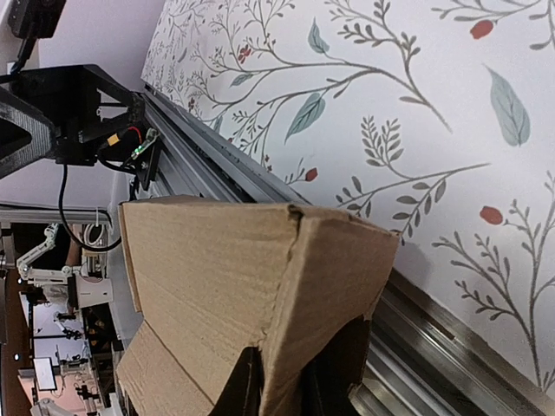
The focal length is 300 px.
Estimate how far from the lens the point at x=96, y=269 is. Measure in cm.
approx. 101.8 cm
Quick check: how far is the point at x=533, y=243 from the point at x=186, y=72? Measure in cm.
approx. 32.8 cm
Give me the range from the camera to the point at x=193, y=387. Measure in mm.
approx. 117 mm
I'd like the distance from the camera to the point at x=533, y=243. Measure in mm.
approx. 69 mm
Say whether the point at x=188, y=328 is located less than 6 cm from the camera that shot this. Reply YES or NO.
NO
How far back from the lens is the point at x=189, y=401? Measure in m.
approx. 0.115 m
